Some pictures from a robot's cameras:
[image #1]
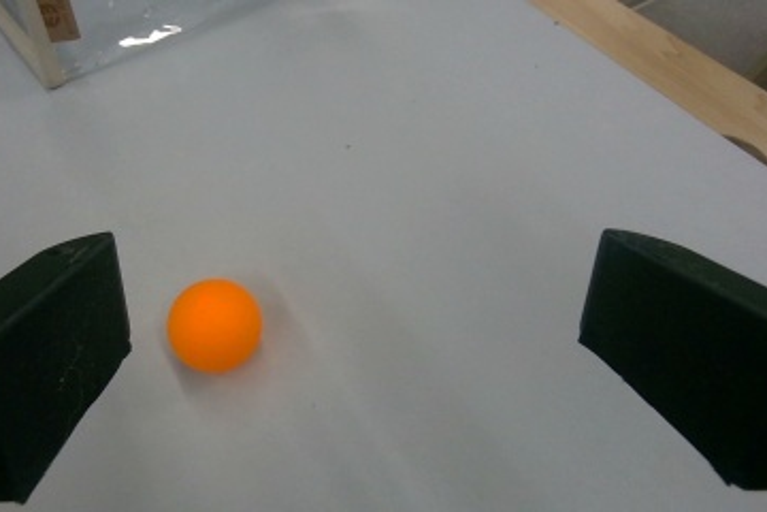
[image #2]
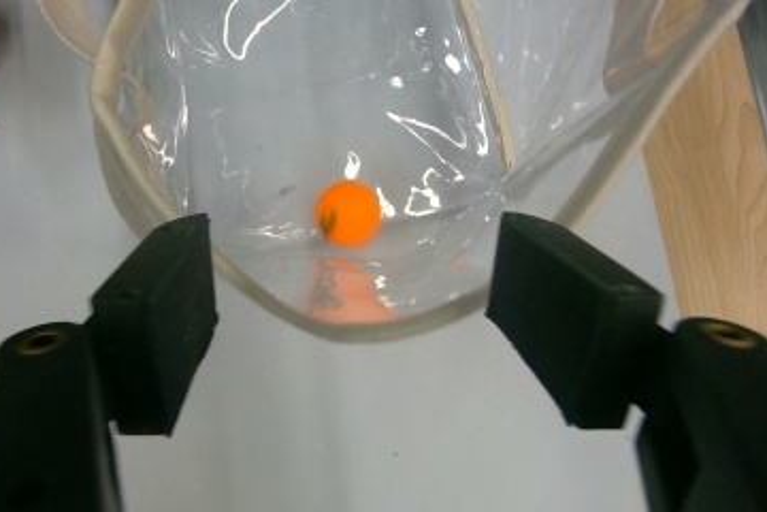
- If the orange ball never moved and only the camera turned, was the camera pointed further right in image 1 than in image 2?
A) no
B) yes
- B
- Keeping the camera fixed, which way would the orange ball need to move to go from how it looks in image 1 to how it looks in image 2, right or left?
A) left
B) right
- B
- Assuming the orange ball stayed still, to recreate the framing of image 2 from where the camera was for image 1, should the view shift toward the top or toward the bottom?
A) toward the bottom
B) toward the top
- A
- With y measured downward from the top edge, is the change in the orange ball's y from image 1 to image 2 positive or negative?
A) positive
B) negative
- B
